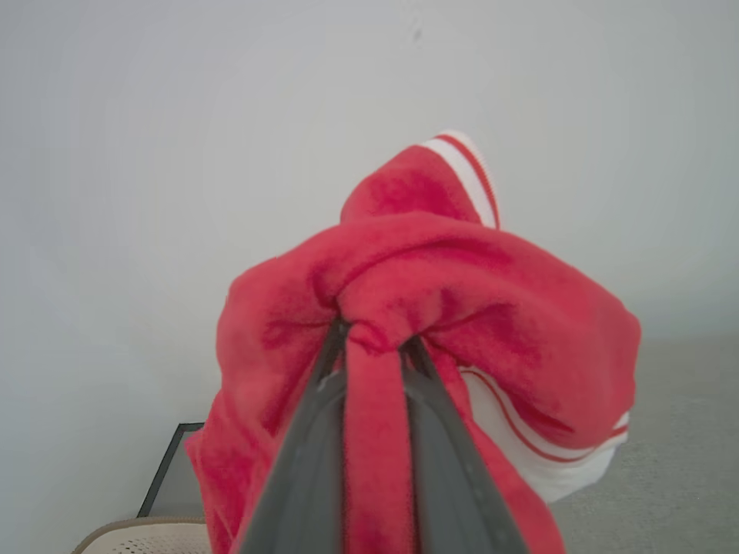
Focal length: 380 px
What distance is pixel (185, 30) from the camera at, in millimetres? ~353 mm.
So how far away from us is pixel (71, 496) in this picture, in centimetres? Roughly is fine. ~55 cm.
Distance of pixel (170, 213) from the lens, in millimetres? ~479 mm.
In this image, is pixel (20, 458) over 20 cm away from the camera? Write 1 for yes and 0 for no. 1
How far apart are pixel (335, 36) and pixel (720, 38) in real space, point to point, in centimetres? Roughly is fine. ~37 cm.
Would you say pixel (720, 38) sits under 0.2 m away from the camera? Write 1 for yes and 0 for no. 0
